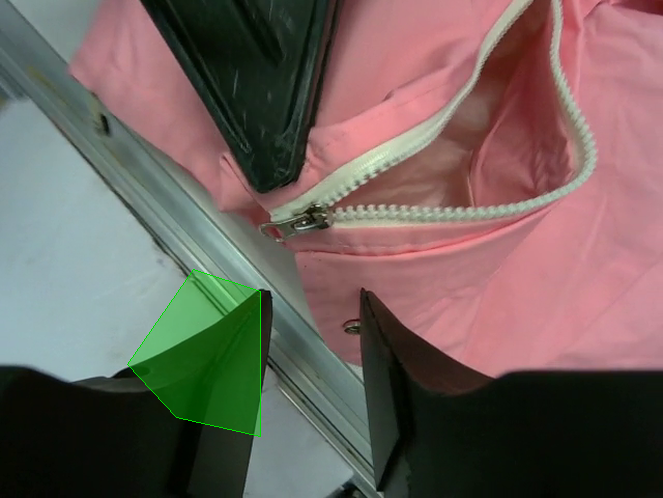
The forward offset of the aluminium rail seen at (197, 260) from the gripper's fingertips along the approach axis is 103 mm.
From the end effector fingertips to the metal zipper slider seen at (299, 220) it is 36 mm.
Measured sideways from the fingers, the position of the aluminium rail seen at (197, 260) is 93 mm left.
